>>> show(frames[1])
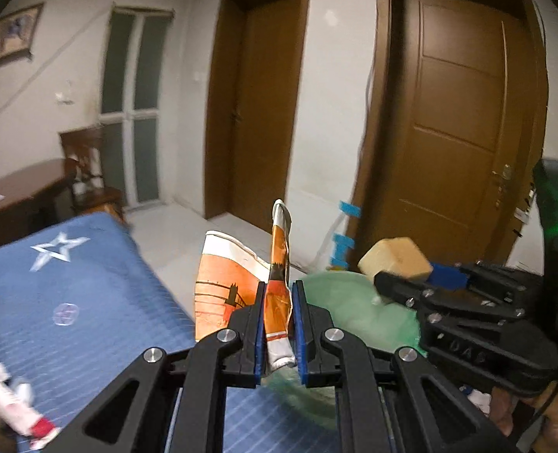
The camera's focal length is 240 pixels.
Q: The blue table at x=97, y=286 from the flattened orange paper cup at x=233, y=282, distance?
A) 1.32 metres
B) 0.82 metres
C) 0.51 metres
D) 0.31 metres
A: D)
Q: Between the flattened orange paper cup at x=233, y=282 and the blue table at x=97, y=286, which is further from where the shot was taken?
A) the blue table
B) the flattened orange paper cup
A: A)
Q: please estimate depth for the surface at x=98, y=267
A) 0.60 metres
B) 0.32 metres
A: B)
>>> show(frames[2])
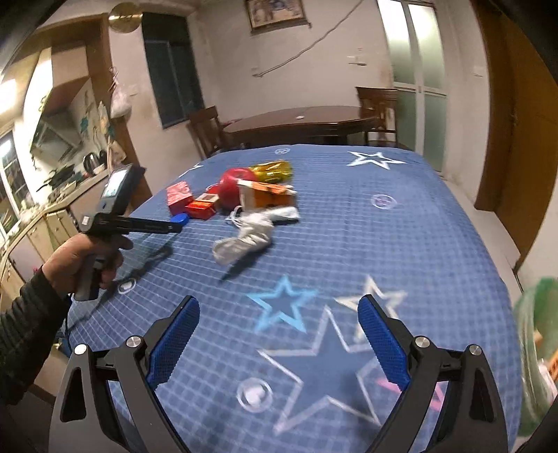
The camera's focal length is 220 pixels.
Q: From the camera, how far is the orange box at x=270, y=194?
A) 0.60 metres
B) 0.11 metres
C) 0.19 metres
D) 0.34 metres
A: D)
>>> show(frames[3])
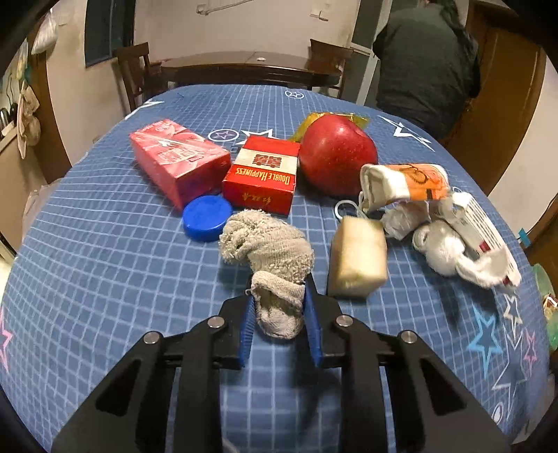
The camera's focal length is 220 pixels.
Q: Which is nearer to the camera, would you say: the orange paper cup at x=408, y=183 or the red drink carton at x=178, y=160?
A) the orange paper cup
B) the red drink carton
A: A)
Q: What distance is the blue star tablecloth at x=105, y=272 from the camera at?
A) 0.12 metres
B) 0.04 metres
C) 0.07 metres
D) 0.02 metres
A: A)
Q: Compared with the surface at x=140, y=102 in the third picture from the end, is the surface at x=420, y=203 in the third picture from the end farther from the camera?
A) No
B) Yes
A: A)
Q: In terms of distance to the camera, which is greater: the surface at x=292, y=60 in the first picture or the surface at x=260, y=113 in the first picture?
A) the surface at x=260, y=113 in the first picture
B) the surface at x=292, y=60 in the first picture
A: A)
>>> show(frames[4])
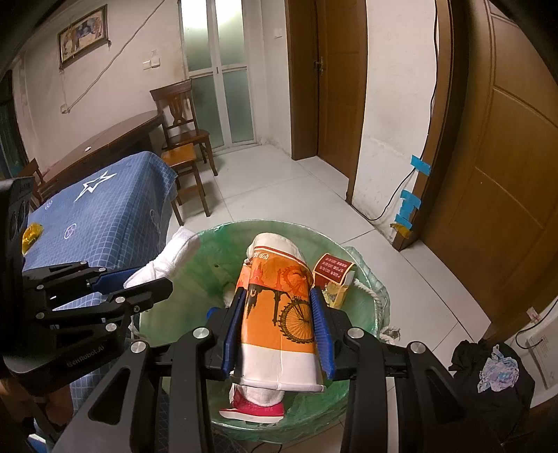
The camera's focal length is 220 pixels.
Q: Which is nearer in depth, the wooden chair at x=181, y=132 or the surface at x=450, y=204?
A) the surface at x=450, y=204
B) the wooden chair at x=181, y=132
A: A)
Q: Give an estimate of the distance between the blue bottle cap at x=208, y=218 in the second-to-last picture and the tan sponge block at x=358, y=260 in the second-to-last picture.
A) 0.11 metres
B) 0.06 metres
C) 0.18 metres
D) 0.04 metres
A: A)
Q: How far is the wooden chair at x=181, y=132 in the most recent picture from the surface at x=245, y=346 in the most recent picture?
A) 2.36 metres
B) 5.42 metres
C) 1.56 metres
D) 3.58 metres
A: A)
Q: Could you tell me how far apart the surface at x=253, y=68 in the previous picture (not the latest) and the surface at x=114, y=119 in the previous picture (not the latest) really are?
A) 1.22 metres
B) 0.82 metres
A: A)
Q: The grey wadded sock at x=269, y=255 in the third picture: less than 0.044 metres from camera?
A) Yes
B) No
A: B)
